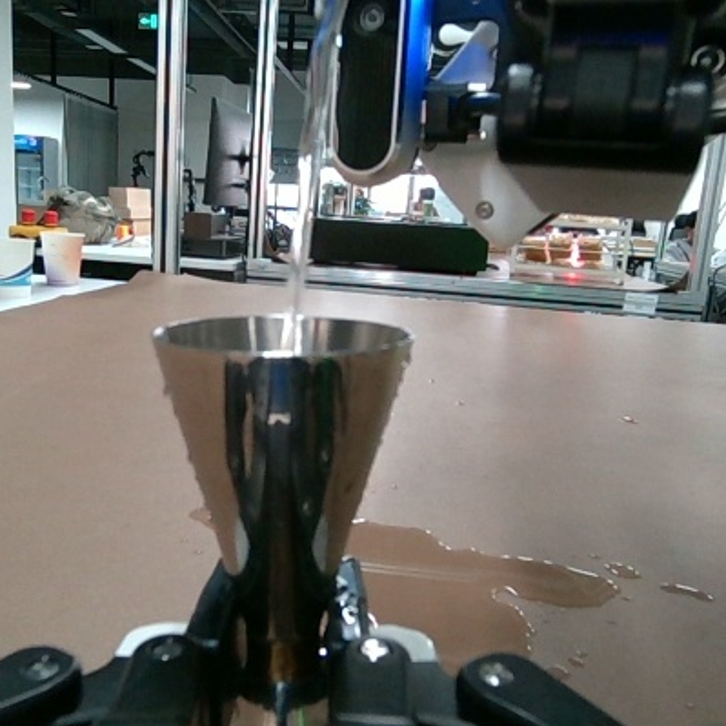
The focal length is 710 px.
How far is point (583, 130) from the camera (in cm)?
17.5
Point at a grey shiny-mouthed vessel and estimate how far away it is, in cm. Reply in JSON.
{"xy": [282, 399], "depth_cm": 10.2}
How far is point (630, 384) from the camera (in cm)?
67.8
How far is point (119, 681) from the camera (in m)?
0.12
